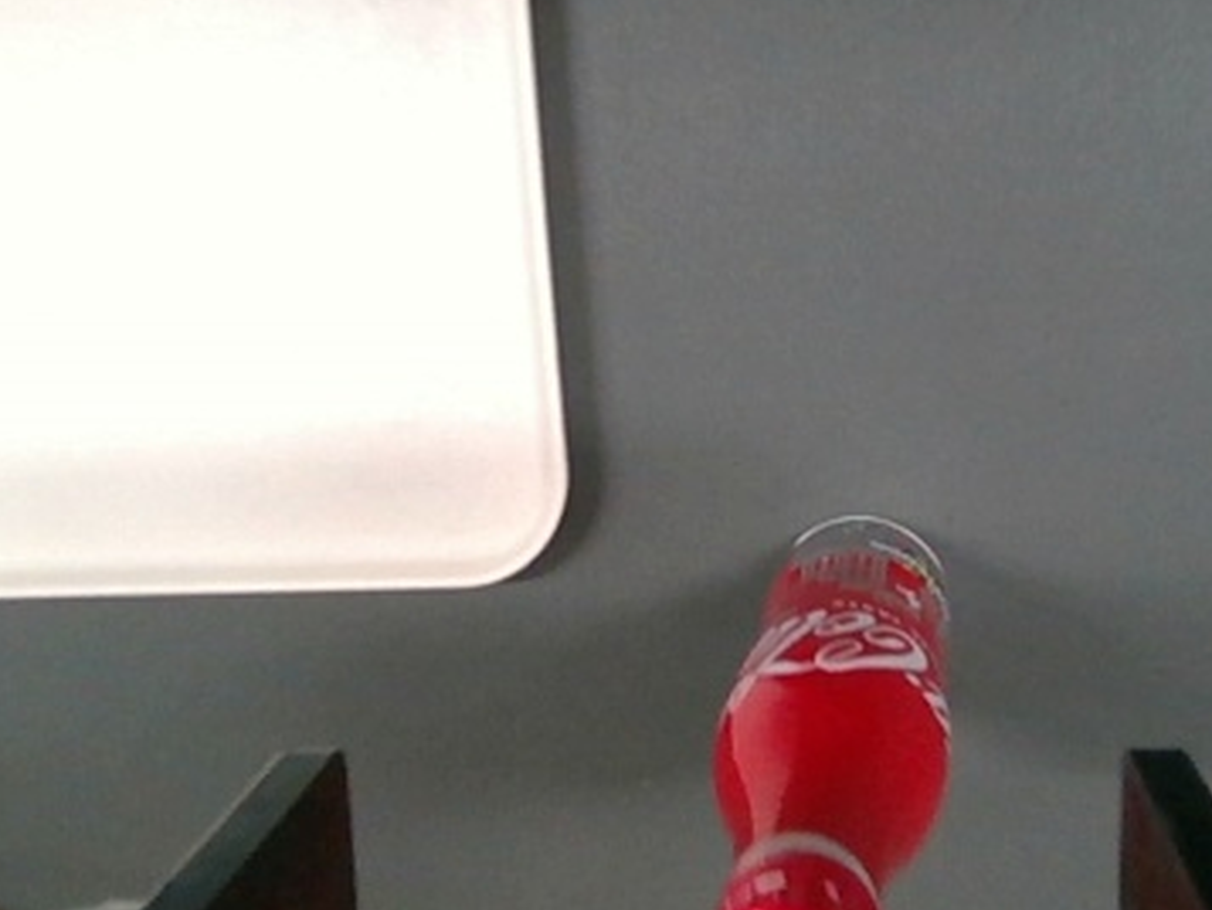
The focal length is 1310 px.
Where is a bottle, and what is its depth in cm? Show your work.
Position in the image: (830, 752)
Endpoints: (714, 780), (941, 784)
Apparent span = sqrt((941 - 714)^2 + (784 - 780)^2) = 227 px
Real span ≈ 4.8 cm
Depth = focal length * real span / apparent span = 1310 * 4.8 / 227 = 27.7 cm
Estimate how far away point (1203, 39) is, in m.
0.363
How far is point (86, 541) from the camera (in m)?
0.410
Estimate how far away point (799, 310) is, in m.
0.382
